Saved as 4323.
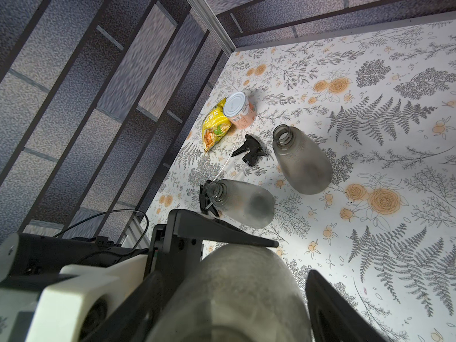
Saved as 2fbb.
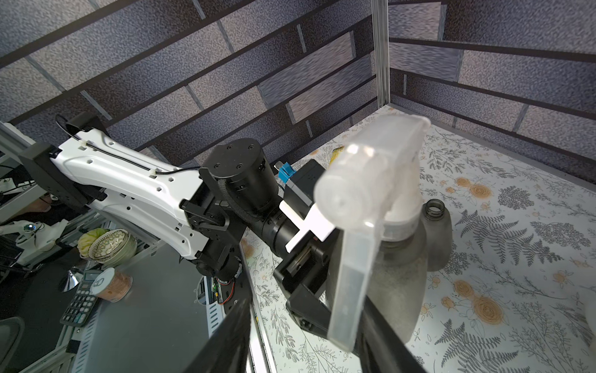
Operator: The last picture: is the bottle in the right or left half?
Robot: Right.
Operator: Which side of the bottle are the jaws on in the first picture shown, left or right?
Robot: Left.
